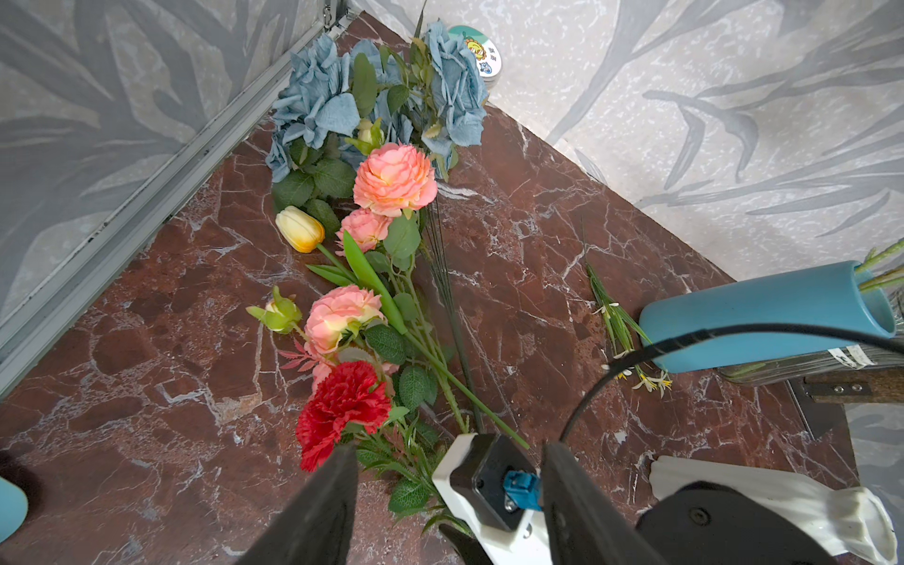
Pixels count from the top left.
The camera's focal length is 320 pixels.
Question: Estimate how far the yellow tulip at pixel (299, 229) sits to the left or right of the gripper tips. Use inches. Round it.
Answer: I'd say 6 inches to the left.

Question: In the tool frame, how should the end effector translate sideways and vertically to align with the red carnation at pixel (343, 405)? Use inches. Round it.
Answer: The gripper should go 3 inches to the left and 3 inches down.

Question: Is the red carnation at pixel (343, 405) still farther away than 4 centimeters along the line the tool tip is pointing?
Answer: Yes.

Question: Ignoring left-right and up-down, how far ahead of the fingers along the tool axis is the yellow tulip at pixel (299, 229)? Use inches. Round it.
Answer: Looks like 9 inches.

